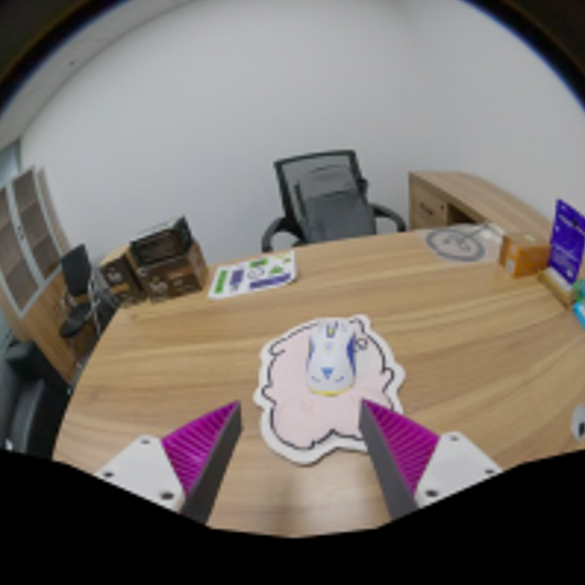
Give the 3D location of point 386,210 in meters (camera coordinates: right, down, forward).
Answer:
(0.435, -0.387, 1.100)

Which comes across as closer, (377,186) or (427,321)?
(427,321)

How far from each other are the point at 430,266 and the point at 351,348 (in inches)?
11.71

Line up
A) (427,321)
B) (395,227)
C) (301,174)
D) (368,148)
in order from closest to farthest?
(427,321) < (301,174) < (368,148) < (395,227)

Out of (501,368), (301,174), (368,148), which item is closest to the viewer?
(501,368)

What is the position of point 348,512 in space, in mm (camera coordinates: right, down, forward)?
(57, 222, 182)

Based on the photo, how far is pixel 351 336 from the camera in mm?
338

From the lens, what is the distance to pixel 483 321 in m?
0.336

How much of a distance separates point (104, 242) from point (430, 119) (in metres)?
2.700

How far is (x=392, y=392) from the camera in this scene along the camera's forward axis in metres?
0.284

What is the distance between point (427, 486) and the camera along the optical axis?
0.190 ft

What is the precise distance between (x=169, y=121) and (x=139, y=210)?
2.332 feet

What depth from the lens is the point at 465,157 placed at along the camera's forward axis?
3.768 feet

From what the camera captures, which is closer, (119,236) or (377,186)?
(377,186)

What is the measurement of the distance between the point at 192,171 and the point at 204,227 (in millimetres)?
422

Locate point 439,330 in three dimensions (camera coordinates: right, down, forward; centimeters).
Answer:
(22.8, 5.7, 35.0)

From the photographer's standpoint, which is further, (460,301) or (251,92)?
(251,92)

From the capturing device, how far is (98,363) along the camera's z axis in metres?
0.447

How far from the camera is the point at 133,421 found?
314mm

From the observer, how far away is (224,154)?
145.7 centimetres

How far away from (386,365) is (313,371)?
0.101 meters

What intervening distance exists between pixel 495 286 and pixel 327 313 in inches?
13.75

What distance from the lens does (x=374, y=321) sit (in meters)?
0.398
